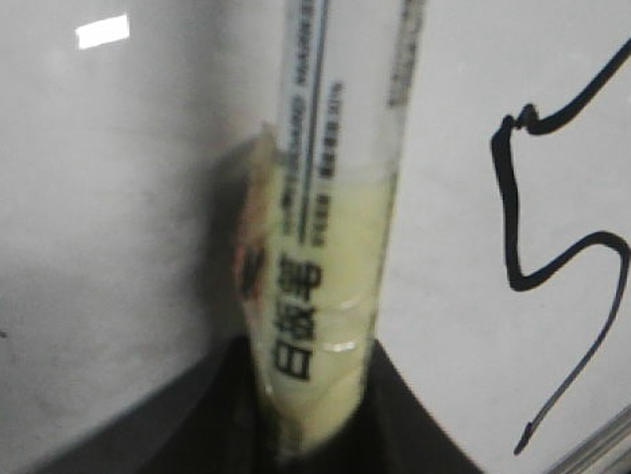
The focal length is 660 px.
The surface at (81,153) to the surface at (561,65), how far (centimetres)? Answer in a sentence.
As the crow flies, the surface at (81,153) to the surface at (561,65) is 9.4 centimetres.
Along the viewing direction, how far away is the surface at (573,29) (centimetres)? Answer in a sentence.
Relative to the camera, the surface at (573,29) sits at a depth of 13.0 centimetres.
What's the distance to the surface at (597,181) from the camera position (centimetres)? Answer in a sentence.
The distance between the lens and the surface at (597,181) is 15.2 centimetres.
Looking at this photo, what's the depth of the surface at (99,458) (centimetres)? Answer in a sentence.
The distance from the camera to the surface at (99,458) is 10.9 centimetres.
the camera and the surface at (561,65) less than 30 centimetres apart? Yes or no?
Yes.
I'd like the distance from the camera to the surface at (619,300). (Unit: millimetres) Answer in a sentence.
The range from the camera to the surface at (619,300) is 177 millimetres.
